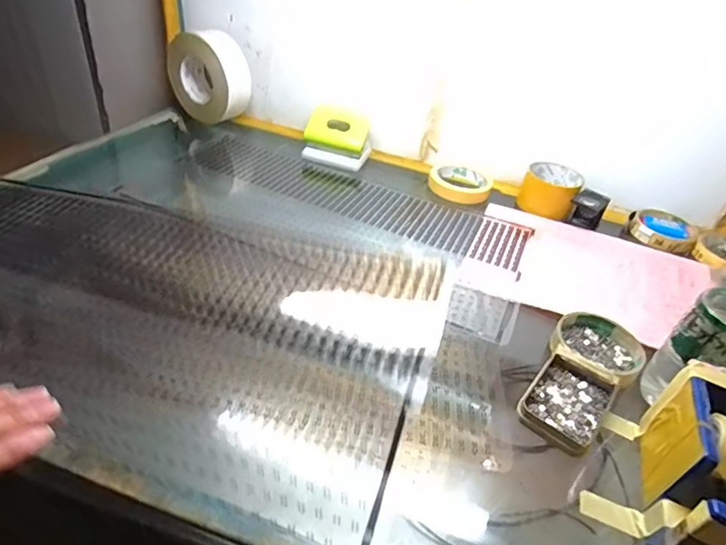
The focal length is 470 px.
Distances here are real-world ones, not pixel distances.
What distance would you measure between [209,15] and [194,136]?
18.7 centimetres

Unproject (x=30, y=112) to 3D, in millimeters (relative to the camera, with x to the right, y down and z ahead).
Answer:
(-723, -348, 1012)

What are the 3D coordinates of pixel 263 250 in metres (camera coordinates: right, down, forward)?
(-0.120, -0.027, 0.569)

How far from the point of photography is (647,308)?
1.753ft

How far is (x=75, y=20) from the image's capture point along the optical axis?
78.5cm

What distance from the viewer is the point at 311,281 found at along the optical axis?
1.826ft

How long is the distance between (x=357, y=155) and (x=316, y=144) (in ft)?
0.212

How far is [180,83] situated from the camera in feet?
2.326

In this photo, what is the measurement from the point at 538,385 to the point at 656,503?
0.117 meters

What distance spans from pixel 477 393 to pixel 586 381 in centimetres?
10.4

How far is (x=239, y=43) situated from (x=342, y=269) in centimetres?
40.6

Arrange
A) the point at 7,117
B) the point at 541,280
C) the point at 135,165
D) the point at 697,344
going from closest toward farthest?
the point at 697,344 → the point at 541,280 → the point at 135,165 → the point at 7,117

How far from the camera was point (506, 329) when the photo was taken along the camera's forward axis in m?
0.468

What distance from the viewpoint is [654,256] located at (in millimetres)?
618

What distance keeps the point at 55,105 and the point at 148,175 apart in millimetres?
408

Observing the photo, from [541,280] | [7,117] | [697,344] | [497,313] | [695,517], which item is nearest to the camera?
[695,517]

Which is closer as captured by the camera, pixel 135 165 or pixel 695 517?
pixel 695 517

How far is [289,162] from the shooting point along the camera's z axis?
2.381 ft

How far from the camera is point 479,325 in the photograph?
47.2cm

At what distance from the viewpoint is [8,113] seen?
3.160 feet

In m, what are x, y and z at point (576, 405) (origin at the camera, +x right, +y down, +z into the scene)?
(0.183, 0.114, 0.402)

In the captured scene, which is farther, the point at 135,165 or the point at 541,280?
the point at 135,165

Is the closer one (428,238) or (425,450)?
(425,450)
